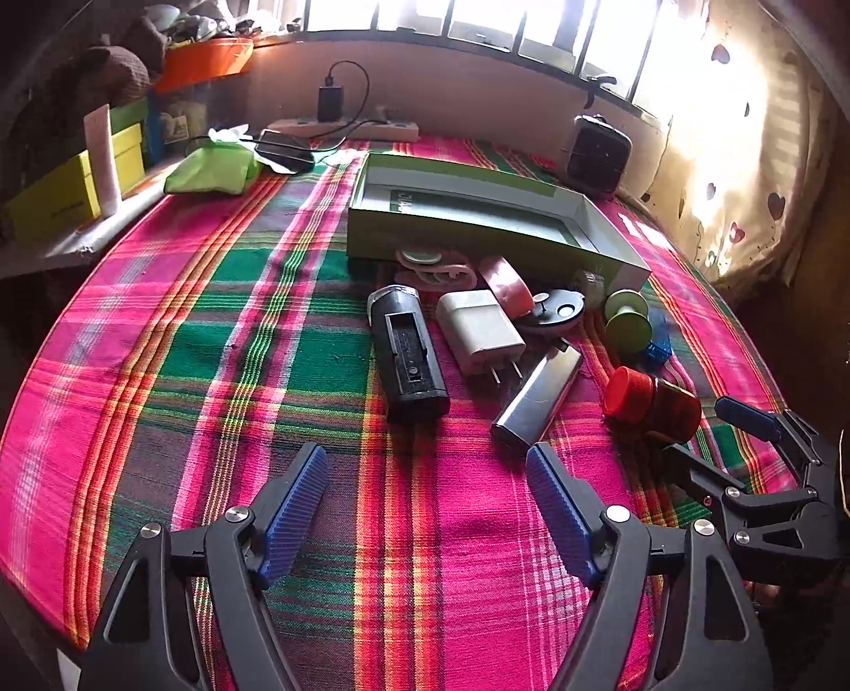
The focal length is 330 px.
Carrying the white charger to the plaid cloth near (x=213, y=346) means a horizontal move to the left in the frame.
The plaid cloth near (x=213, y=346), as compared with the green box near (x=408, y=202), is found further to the left in the image.
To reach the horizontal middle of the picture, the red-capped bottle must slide left.
